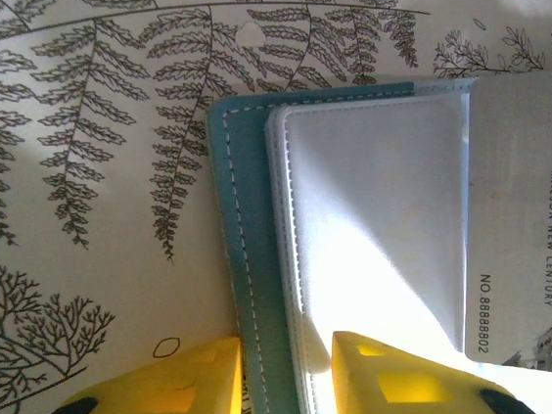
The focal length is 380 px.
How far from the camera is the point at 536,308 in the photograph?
0.10 metres

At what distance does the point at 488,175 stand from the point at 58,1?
111mm

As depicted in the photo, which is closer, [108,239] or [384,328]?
[108,239]

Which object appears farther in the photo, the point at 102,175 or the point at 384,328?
the point at 384,328

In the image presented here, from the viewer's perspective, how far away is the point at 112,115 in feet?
0.26

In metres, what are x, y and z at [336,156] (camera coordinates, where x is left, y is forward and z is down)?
(-0.014, 0.091, -0.012)

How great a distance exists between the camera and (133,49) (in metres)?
0.08

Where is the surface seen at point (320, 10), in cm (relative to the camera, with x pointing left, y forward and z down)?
(-1.1, 9.7, -5.0)

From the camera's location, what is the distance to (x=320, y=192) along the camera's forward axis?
0.297 feet

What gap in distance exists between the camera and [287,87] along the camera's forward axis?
0.311 feet

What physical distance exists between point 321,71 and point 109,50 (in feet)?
0.16

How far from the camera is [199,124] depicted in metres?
0.09

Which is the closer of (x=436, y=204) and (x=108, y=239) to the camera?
(x=108, y=239)

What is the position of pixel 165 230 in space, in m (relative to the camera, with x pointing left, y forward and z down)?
(0.025, 0.085, 0.005)

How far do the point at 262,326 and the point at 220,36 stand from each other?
0.224 feet

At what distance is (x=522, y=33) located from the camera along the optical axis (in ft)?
0.42

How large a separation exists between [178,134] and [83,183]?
0.073ft

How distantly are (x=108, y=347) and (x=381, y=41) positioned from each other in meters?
0.10

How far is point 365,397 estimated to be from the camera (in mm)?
62

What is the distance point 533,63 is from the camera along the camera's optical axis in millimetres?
131

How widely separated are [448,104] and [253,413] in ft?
0.32
